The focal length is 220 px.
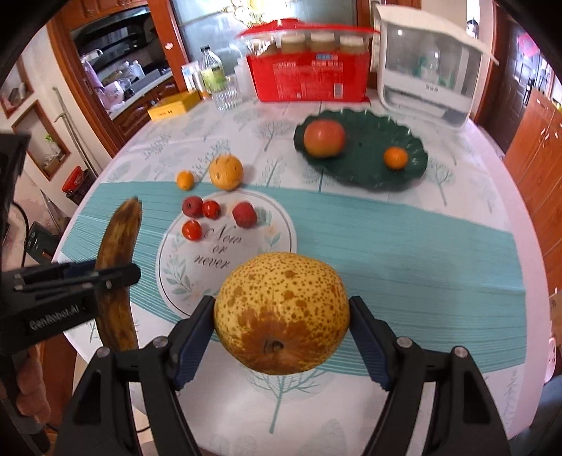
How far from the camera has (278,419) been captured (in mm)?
160

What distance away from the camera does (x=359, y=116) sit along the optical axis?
1.206ft

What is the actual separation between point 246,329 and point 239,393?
15.6cm

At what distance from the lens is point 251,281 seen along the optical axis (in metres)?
0.092

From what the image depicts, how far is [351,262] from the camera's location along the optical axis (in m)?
0.239

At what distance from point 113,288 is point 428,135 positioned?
1.861 feet

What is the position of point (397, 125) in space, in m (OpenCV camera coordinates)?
(0.231, -0.231, 0.337)

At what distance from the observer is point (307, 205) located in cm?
28.8

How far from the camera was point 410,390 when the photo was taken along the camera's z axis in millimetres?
48

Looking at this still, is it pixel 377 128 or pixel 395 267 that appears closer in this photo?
pixel 395 267

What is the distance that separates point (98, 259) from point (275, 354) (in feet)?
0.471

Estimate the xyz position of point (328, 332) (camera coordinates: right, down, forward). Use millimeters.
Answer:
(20, 40, 86)

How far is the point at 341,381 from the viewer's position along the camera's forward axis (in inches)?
6.85

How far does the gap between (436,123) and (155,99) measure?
5.967 feet

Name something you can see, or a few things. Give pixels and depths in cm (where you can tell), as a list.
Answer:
- small orange (395, 158): 27.6 cm
- red box (309, 79): 39.7 cm
- yellow speckled pear (281, 312): 8.3 cm
- white appliance (429, 81)
- large reddish fruit (323, 138): 28.6 cm
- yellow box (174, 105): 52.6 cm

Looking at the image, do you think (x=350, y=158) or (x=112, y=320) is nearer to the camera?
(x=112, y=320)

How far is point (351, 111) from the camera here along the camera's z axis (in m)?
0.373

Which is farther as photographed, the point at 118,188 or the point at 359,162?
the point at 118,188
